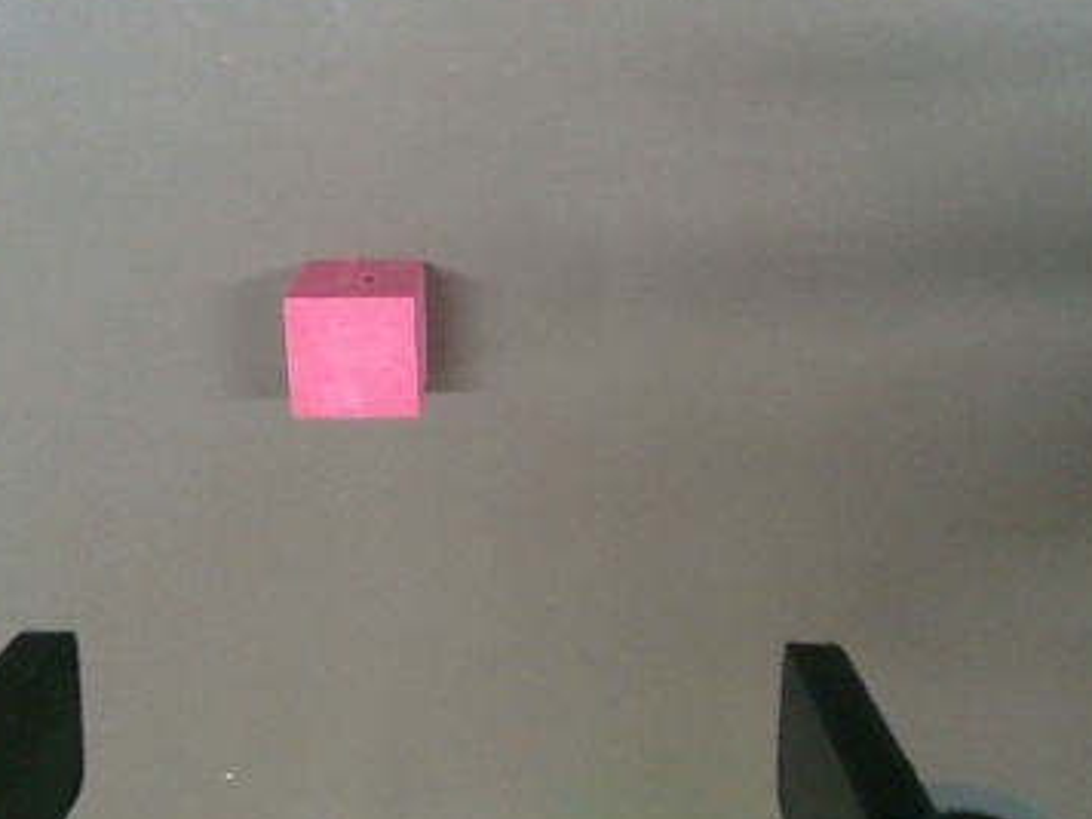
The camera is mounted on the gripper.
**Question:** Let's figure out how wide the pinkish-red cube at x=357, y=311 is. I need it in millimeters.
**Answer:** 63 millimeters.

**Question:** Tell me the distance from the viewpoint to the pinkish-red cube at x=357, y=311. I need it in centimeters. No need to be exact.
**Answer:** 54 centimeters.

